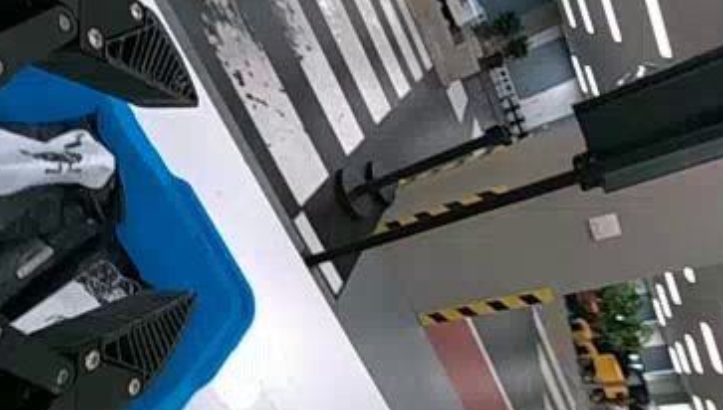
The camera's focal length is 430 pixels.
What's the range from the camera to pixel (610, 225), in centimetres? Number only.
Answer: 220.6
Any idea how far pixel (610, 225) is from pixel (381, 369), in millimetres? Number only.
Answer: 1358
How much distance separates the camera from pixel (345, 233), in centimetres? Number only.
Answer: 231.7
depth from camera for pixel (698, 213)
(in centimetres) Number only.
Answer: 208.4
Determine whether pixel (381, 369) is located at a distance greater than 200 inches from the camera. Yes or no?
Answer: No
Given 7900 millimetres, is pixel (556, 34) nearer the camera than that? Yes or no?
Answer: No
